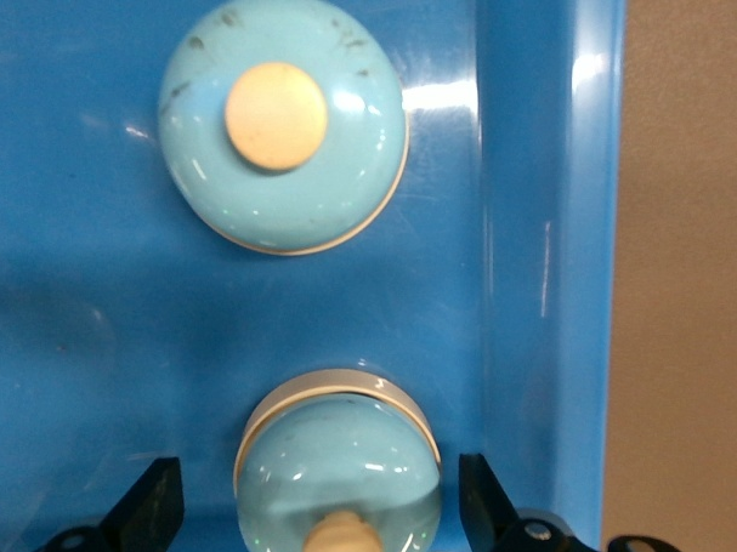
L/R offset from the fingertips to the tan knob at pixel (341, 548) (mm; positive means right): 8
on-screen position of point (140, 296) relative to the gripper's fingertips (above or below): above
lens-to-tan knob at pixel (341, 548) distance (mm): 112
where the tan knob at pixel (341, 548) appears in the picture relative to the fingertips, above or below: below
